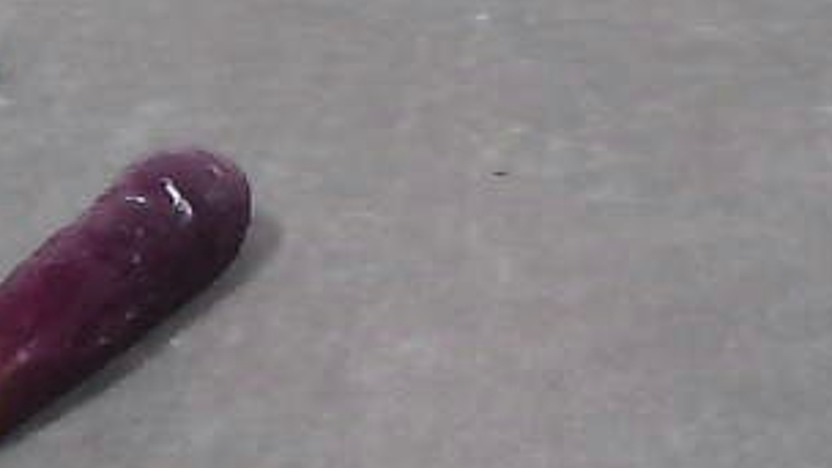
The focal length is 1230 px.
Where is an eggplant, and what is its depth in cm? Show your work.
Location: (157, 239)
Edge pixels: (13, 269), (98, 366)
Span in the image = √((98 − 13)² + (366 − 269)²) = 129 px
Real span ≈ 3.7 cm
Distance = focal length × real span ÷ span in the image = 1230 × 3.7 ÷ 129 = 35.3 cm
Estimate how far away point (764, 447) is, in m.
0.357
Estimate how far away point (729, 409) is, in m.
0.372
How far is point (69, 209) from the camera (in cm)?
46.9
